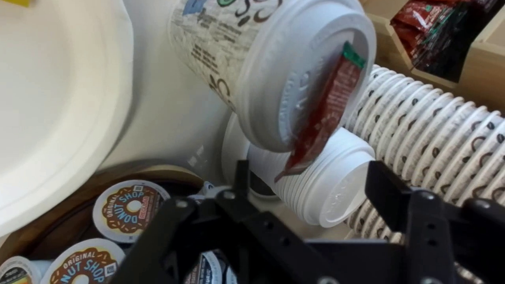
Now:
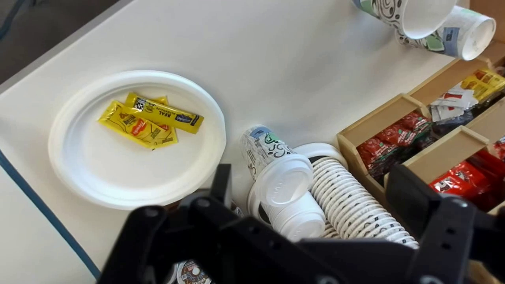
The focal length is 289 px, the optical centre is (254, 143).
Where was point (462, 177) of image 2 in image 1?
out of view
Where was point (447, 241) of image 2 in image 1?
on the gripper
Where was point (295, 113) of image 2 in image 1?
out of view
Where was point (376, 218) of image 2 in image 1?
[490, 125]
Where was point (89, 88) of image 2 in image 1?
out of view
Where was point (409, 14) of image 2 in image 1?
out of view
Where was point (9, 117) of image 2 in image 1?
out of view
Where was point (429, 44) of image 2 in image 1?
out of view
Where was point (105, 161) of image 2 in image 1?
out of view
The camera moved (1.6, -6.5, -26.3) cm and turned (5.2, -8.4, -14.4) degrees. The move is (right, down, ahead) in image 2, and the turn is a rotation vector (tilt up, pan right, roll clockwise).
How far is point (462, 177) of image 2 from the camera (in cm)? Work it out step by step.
Same point in image 1: out of view, so can't triangulate
Estimated depth ≈ 47.6 cm
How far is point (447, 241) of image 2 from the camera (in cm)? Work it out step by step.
Same point in image 1: it moves with the camera, so can't triangulate
Estimated depth ≈ 8.6 cm
